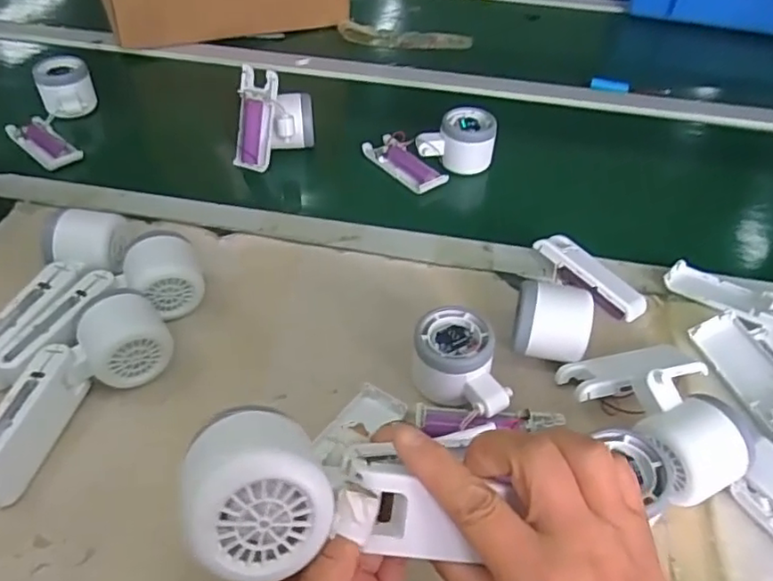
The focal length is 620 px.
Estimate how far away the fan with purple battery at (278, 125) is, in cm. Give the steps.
Edges: (267, 70), (267, 169)
Physical size: about 10.7 cm
Apparent size = 169 - 70 = 99 px
Depth = focal length * physical size / apparent size = 620 * 10.7 / 99 = 67.0 cm
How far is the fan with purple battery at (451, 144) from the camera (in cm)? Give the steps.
Edges: (375, 165), (496, 119)
Physical size: about 14.1 cm
Apparent size = sqrt((496 - 375)^2 + (165 - 119)^2) = 129 px
Depth = focal length * physical size / apparent size = 620 * 14.1 / 129 = 67.8 cm
